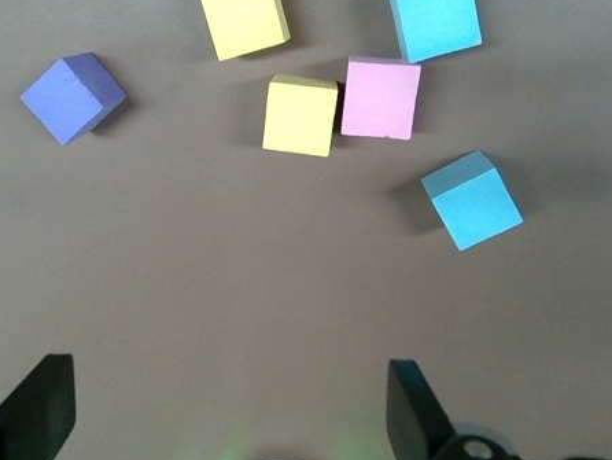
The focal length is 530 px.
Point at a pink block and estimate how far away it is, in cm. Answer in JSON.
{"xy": [380, 96], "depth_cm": 45.3}
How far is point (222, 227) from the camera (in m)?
0.576
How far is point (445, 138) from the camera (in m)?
0.516
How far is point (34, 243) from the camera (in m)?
0.613
